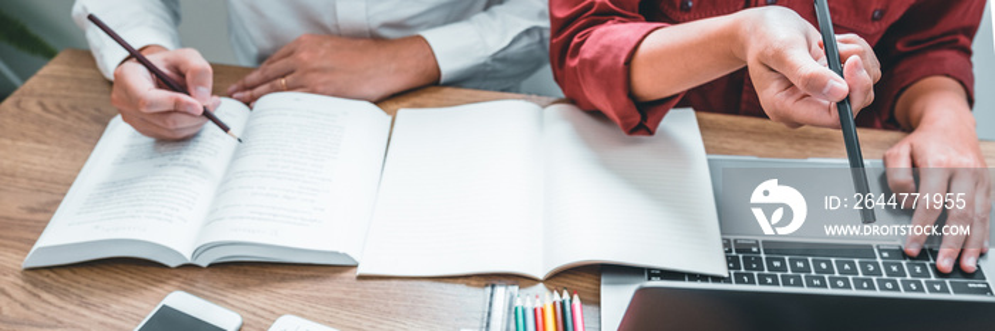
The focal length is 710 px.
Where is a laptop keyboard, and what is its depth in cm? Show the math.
Pixel: (835, 269)
Edge pixels: (647, 269), (982, 277)
Size in pixels = sqrt((982 - 647)^2 + (277 - 269)^2) = 335 px
True size ≈ 25.0 cm
Depth = focal length * true size / size in pixels = 710 * 25.0 / 335 = 53.0 cm
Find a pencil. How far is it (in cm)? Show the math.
Pixel: (158, 73)
Edge pixels: (87, 16), (240, 141)
Size in pixels = sqrt((240 - 87)^2 + (141 - 16)^2) = 198 px
True size ≈ 17.7 cm
Depth = focal length * true size / size in pixels = 710 * 17.7 / 198 = 63.5 cm
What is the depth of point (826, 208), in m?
0.56
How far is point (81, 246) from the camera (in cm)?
55.4
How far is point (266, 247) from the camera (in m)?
0.55
